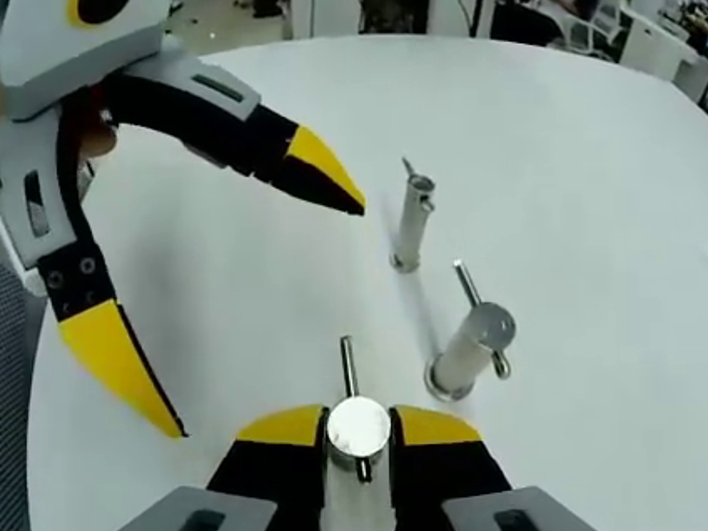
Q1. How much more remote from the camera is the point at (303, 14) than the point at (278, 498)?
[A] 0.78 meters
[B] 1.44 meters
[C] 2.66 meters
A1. B

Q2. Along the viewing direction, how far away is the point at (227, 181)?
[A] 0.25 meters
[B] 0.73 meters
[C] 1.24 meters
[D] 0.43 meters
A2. A

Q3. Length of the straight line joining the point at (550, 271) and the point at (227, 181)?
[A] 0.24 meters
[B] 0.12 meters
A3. A

